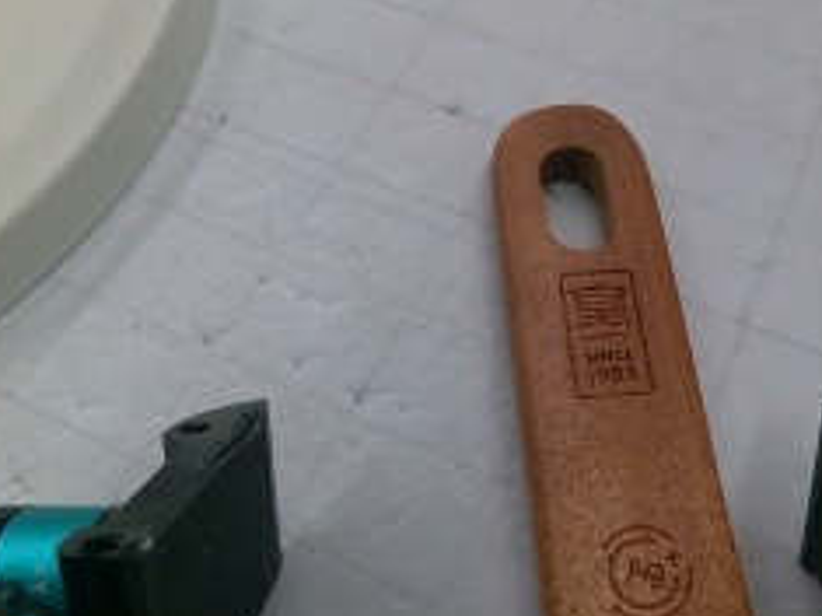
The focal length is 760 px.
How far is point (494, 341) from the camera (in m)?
0.12
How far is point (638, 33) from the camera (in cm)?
14.2
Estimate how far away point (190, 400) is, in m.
0.11
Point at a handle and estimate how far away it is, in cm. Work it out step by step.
Pixel: (641, 568)
Endpoints: (534, 493), (713, 459)
Span in pixels = √((713 − 534)² + (493 − 459)²) = 182 px
Real span ≈ 2.4 cm
Depth = focal length × real span ÷ span in pixels = 760 × 2.4 ÷ 182 = 10.0 cm
